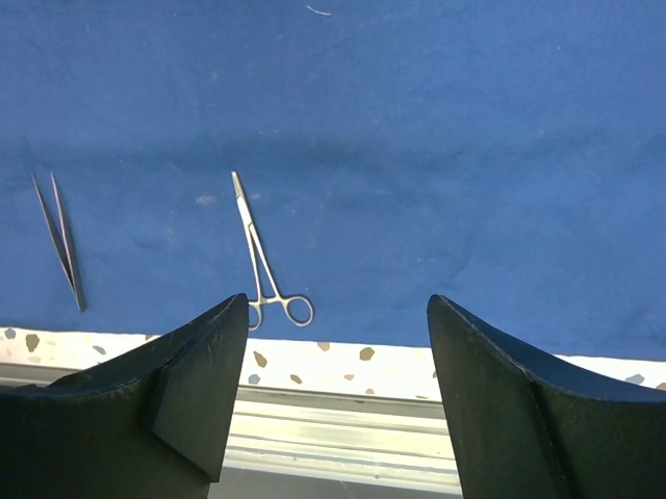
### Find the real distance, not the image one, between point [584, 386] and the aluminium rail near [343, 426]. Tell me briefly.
That's roughly 36.4 centimetres.

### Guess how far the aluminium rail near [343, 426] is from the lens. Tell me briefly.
Its depth is about 39.9 centimetres.

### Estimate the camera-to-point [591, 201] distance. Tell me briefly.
I'd say 28.3 centimetres.

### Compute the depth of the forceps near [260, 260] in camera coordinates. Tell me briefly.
The depth is 34.4 centimetres.

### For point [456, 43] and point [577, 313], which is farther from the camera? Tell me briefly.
Point [577, 313] is farther.

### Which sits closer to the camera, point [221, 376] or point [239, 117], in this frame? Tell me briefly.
Point [221, 376], by the look of it.

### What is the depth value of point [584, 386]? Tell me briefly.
It's 6.7 centimetres away.

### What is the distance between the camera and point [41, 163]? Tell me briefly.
Depth: 34.1 centimetres.

